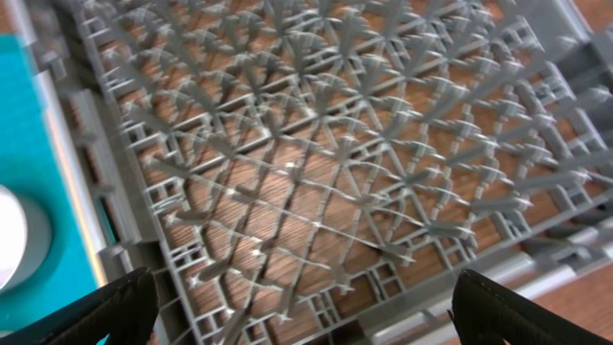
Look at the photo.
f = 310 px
**Question:** Is the gripper's aim off the grey dish rack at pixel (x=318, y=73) by no more than 1.7 cm? Return a boolean.
**Answer:** false

**Question:** Looking down the gripper's axis, how far ahead of the tips is the grey dish rack (centimeters)? No need to be exact.
**Answer:** 30 cm

**Question:** How far left or right should I steer the arm to line up with the small white bowl at pixel (x=24, y=220) (centimeters)? No need to be exact.
**Answer:** left 27 cm

